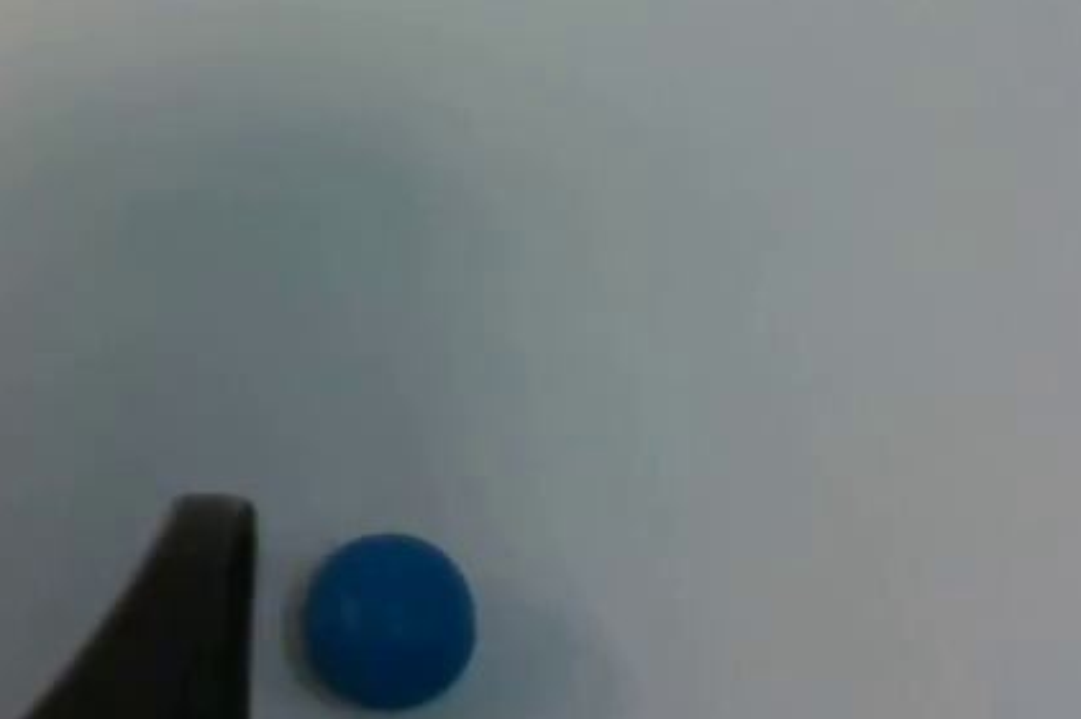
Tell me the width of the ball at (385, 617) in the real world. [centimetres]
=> 4.4 cm.
